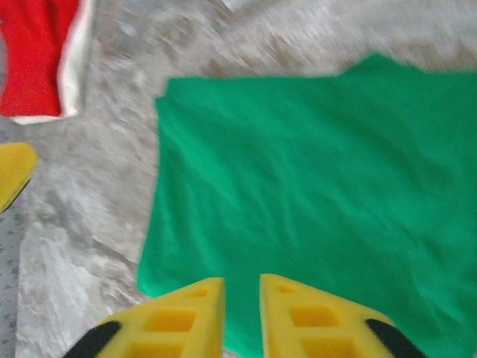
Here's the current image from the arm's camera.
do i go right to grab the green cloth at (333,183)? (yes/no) yes
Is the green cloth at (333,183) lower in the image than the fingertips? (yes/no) No.
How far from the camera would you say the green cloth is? Roughly 17.3 cm.
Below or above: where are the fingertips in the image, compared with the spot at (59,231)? Below.
